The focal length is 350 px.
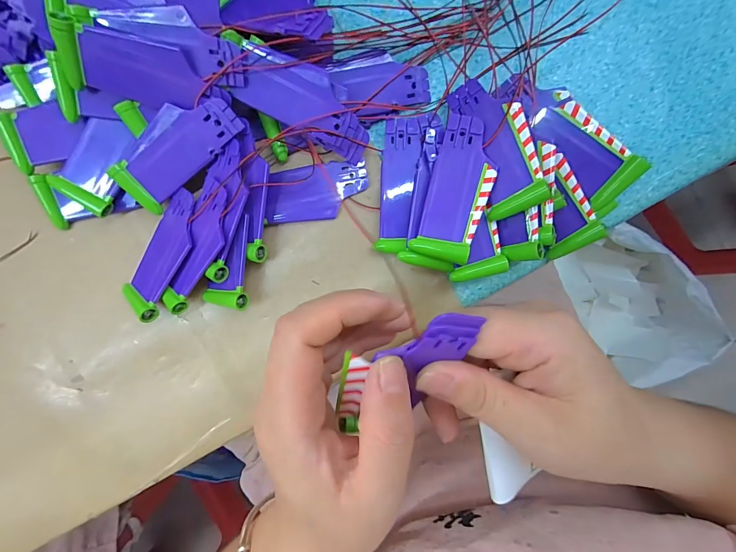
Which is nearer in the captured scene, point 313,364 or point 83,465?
point 313,364

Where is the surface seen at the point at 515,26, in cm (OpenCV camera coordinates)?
(9.9, -16.8, 23.2)

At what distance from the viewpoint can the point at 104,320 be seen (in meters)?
0.261

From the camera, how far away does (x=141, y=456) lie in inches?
10.34

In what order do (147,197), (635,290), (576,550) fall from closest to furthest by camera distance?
(576,550)
(147,197)
(635,290)

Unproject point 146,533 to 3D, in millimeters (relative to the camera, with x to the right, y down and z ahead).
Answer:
(-435, 506, 678)

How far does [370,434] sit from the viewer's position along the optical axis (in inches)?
5.02

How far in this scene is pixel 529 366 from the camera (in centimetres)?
14.1

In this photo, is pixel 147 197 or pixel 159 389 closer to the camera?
pixel 147 197

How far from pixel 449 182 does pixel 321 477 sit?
176 millimetres

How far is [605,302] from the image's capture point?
23.44 inches

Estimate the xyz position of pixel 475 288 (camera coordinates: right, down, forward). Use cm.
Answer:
(7.8, 0.9, 24.9)

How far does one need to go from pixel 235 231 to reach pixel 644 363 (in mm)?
674

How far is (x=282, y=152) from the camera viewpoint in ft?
0.775

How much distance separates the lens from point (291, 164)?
0.800 ft

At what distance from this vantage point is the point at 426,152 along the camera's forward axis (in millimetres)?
224

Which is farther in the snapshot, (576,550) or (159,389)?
(159,389)

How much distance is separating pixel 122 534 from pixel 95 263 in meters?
0.697

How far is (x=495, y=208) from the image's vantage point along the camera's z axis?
0.220 m

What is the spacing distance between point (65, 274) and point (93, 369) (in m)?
0.074

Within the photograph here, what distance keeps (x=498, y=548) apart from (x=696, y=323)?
60.7 centimetres

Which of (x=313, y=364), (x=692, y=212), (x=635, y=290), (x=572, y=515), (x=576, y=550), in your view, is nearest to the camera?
(x=313, y=364)

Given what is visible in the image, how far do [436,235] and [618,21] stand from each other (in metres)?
0.188
